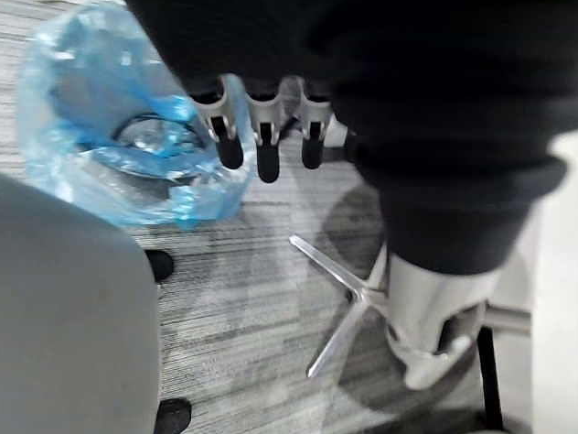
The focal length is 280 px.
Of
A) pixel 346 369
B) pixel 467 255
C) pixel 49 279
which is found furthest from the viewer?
pixel 346 369

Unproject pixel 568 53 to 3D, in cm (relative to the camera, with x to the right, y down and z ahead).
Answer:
(3.8, -2.2, 3.6)

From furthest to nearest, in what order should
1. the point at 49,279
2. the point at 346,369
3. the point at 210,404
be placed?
the point at 346,369 > the point at 210,404 > the point at 49,279

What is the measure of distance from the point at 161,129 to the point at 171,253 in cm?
24.2

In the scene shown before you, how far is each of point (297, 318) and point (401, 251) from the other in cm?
63.2

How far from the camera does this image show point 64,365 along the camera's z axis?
0.116 metres

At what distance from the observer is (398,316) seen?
7.2 cm

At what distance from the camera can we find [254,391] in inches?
23.22

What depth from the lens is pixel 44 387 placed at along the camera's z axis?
4.22 inches

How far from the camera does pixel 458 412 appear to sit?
0.836 m

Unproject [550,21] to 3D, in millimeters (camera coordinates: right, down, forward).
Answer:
(35, -26, 35)

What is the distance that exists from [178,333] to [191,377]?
91 millimetres

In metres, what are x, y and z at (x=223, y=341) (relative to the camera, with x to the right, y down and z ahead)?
(-0.135, 0.259, 0.576)

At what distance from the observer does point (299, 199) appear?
0.690 meters

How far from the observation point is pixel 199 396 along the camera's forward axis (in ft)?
1.787

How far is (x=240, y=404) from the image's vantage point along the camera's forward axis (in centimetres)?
57.5

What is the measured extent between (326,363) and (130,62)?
69.3cm

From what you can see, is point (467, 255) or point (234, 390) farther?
point (234, 390)

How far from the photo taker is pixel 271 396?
0.603 metres

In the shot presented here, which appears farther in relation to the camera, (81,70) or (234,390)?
(234,390)

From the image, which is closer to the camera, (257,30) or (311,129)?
(257,30)

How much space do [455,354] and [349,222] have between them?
27.02 inches

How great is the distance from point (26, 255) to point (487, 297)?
0.536 feet
